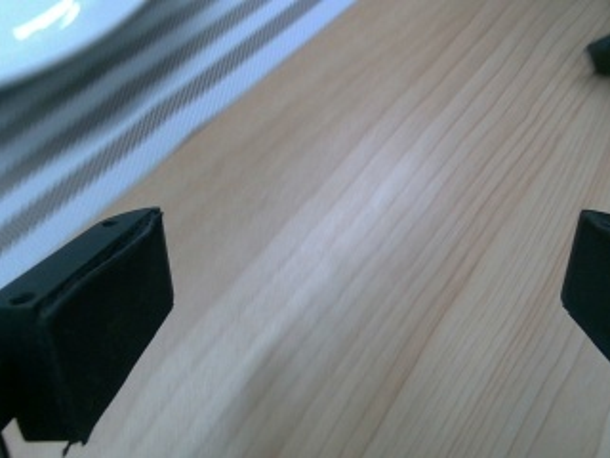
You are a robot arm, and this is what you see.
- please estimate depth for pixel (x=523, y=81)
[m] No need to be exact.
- Looks like 0.21 metres.
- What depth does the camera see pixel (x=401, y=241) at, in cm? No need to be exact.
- Close to 17 centimetres.
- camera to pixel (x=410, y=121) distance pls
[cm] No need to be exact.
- The camera is 20 centimetres from pixel (x=410, y=121).
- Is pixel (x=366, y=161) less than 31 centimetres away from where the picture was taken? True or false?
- True
